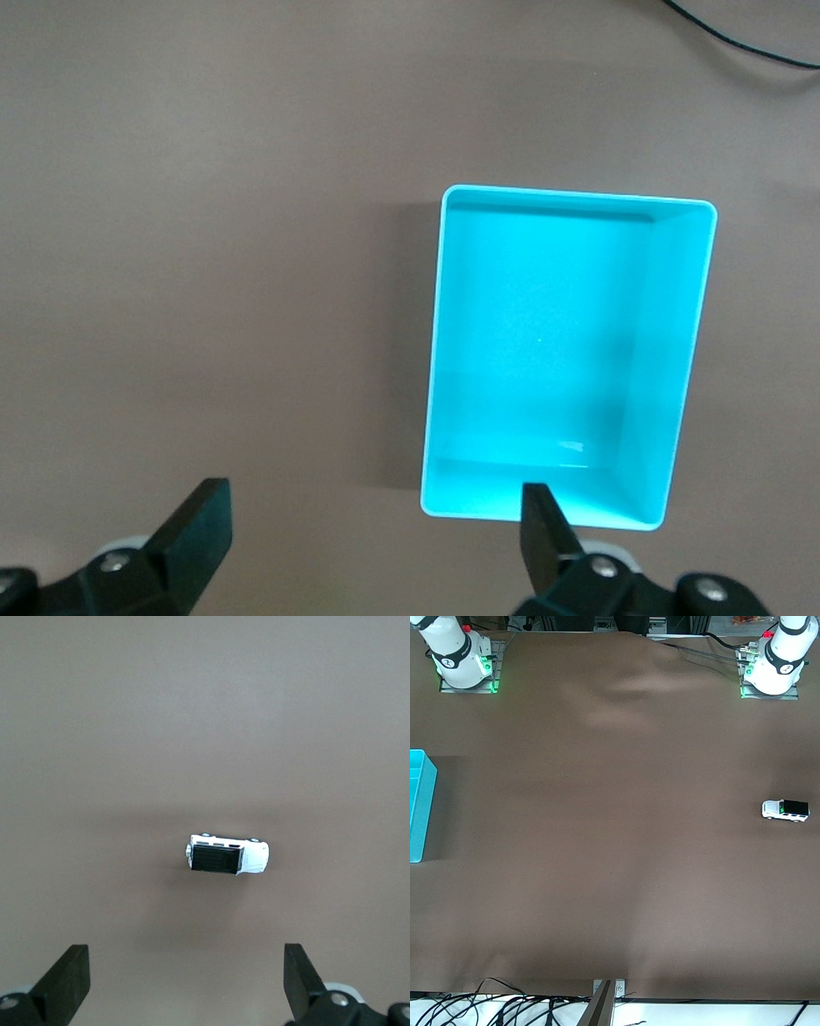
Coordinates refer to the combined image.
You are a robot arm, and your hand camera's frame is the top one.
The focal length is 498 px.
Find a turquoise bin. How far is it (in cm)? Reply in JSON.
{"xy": [665, 359], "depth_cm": 49.6}
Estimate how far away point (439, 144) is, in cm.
52.0
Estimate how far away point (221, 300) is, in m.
0.558
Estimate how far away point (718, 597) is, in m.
0.092
